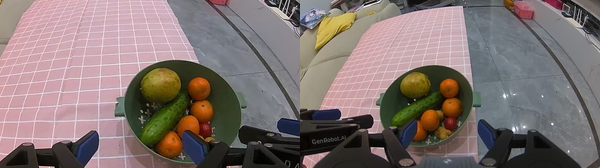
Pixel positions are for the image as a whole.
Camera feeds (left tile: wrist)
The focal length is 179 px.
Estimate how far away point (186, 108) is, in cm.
33.6
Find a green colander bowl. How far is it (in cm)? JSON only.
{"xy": [231, 94], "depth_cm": 30.1}
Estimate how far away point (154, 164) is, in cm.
30.4
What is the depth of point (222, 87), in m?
0.323
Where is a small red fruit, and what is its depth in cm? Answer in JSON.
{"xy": [205, 129], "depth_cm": 32.0}
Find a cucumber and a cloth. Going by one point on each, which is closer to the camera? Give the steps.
Cucumber: pixel (164, 117), depth ≈ 29.3 cm
Cloth: pixel (68, 75), depth ≈ 43.1 cm
Compare the depths: 29.3 < 43.1
Closer to the camera: cucumber
